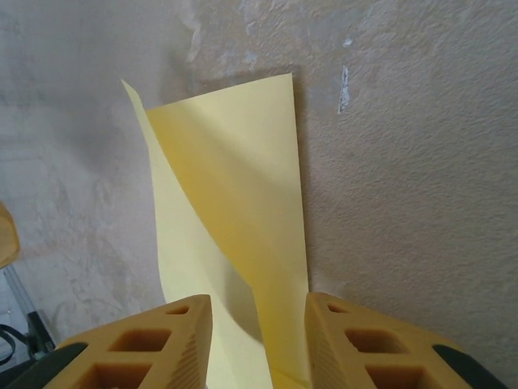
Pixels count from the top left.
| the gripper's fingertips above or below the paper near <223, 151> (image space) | below |
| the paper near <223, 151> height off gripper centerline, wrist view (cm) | 3 up |
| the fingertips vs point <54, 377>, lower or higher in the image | higher |
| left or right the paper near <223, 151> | left |
